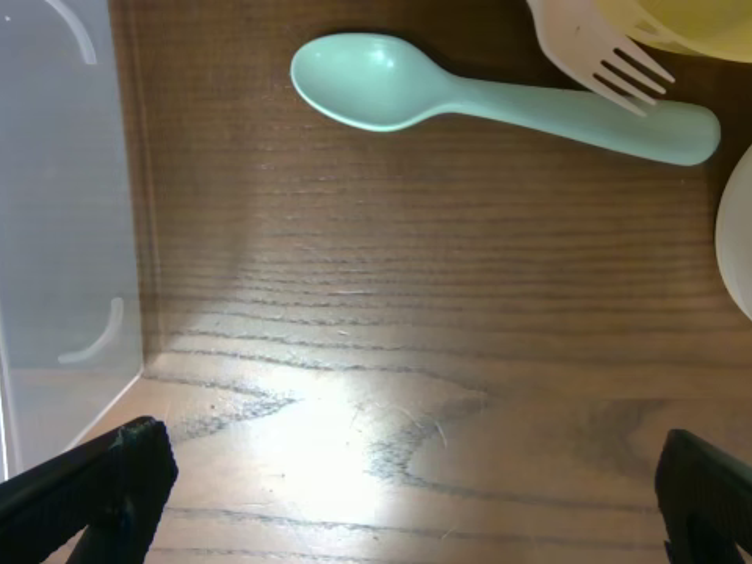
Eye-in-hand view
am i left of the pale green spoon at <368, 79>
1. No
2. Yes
1
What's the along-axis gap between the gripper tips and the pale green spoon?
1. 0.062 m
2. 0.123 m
2
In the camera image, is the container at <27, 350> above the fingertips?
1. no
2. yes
2
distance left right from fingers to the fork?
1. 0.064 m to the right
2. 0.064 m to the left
1
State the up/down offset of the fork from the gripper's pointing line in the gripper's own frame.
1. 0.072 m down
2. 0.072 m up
2
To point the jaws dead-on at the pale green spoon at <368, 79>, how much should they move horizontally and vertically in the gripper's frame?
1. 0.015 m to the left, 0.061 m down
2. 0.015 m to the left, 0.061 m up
2
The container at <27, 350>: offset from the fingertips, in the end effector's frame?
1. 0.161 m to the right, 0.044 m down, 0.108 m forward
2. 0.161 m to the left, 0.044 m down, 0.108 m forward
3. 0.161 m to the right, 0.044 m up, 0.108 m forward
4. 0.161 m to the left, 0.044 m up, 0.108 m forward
2
